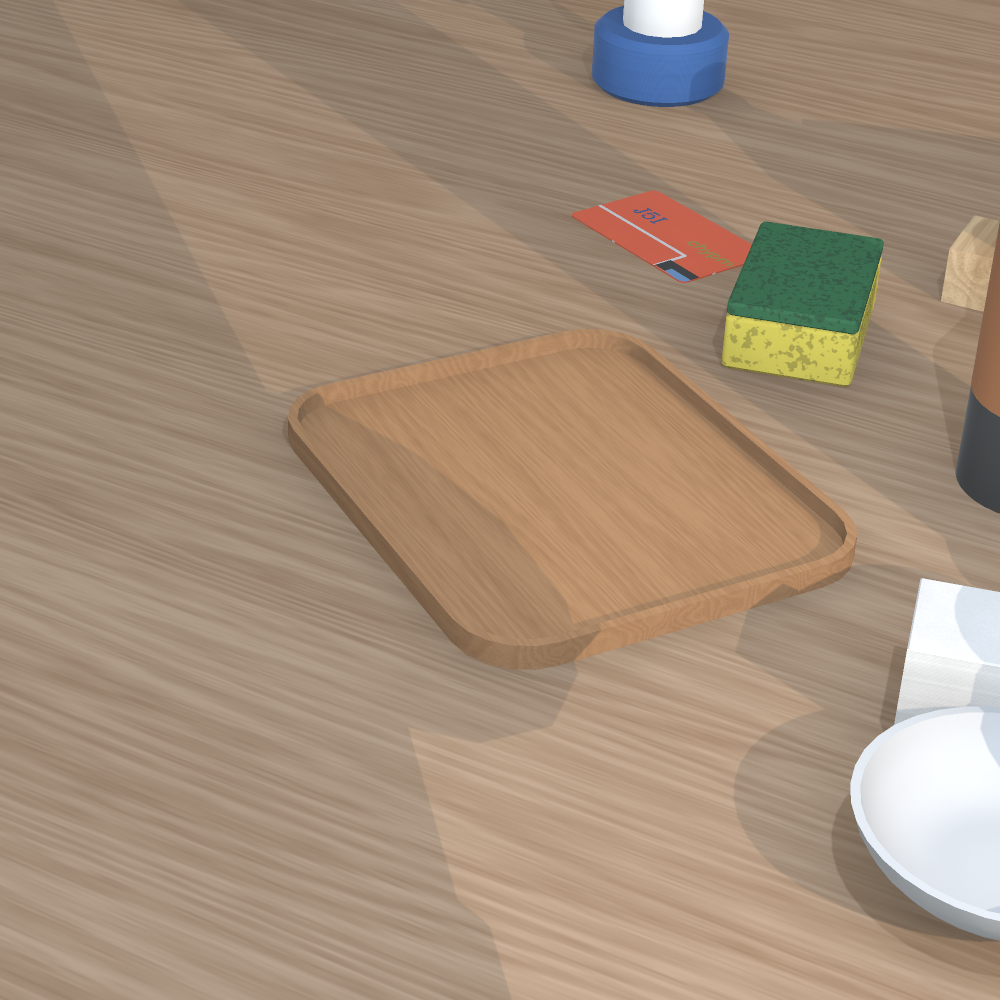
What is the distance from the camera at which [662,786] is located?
2.207 ft

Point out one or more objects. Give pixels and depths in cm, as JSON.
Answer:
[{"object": "tray", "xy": [566, 496], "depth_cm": 80.9}]

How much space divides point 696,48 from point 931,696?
0.548 metres

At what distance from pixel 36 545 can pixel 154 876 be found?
0.185m

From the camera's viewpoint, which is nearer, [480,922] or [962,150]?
[480,922]

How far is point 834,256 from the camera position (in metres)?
0.927

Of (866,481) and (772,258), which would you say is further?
(772,258)

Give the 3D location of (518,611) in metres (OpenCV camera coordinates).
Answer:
(0.007, 0.039, 0.745)

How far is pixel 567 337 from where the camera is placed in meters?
0.903

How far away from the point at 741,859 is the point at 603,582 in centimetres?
14.5

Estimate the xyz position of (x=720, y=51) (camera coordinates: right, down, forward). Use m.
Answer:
(0.119, -0.242, 1.143)

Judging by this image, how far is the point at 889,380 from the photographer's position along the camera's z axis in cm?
90.0

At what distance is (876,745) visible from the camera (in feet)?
2.139

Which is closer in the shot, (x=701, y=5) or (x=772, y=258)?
(x=772, y=258)

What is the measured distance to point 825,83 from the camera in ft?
3.883

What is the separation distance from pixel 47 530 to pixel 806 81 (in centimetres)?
58.0

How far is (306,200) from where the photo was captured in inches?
40.58

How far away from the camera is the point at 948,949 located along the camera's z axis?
24.25 inches
